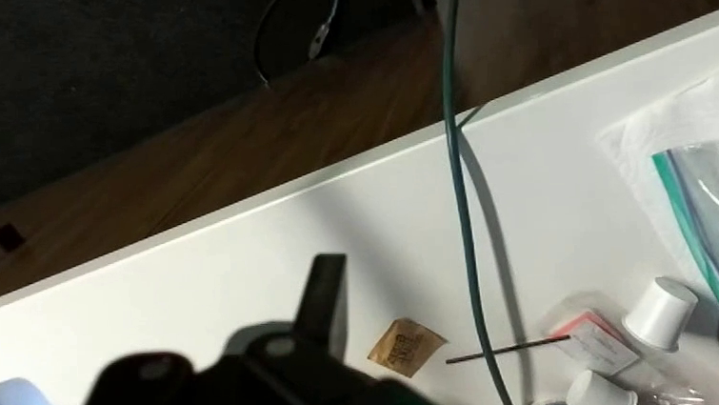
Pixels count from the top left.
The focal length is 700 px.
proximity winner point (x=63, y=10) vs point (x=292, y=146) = point (x=292, y=146)
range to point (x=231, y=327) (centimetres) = 69
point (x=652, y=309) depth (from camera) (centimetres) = 54
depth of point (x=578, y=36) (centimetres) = 62
